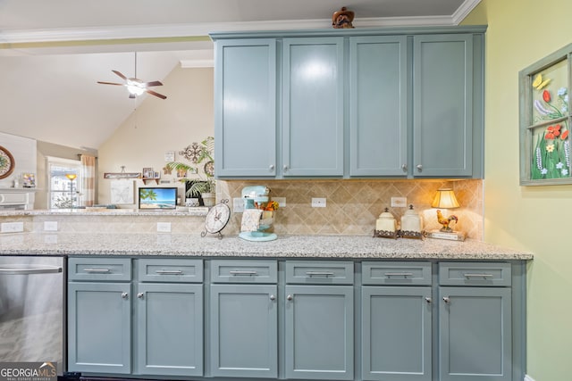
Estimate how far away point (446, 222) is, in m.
2.031
